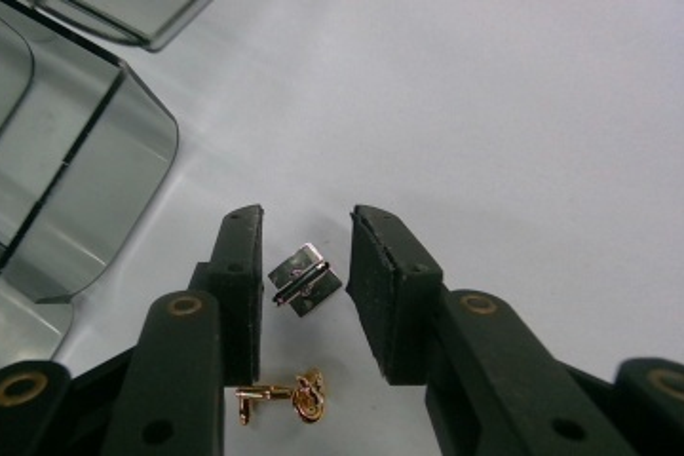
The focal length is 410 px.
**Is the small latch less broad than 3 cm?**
Yep

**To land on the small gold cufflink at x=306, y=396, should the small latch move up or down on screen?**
down

